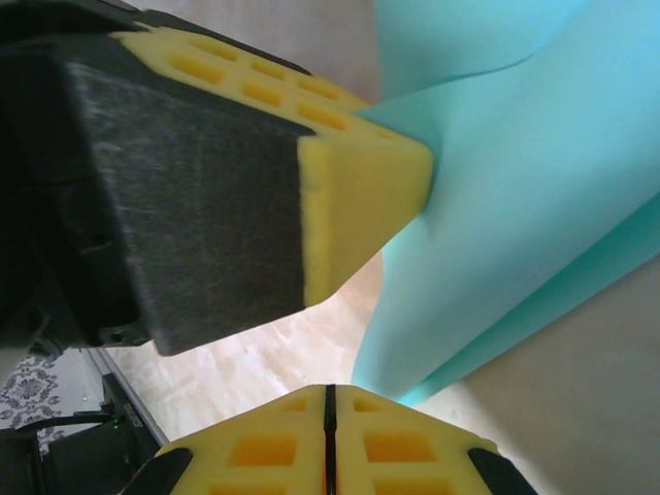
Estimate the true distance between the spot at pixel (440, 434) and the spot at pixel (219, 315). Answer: Approximately 4.7 cm
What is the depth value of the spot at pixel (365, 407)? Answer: Approximately 7.9 cm
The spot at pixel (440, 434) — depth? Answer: Approximately 6.7 cm
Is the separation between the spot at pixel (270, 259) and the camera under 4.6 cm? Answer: No
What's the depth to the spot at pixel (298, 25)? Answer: Approximately 12.8 cm
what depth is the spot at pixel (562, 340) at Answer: Approximately 7.9 cm
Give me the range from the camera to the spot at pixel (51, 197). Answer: Approximately 7.0 cm
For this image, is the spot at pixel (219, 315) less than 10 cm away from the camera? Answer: Yes
